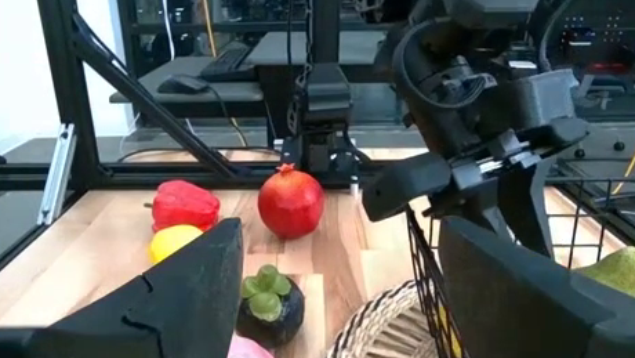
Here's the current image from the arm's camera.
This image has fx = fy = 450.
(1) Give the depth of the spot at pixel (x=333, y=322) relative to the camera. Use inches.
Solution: 16.5 in
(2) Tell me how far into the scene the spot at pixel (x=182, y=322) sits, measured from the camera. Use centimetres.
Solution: 6.6 cm
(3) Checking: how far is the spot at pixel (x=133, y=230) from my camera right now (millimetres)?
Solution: 576 mm
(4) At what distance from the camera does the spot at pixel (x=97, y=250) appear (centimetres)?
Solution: 53.1 cm
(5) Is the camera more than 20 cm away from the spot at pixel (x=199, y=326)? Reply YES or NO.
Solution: NO
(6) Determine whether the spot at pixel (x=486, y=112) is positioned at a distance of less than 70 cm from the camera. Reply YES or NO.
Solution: YES
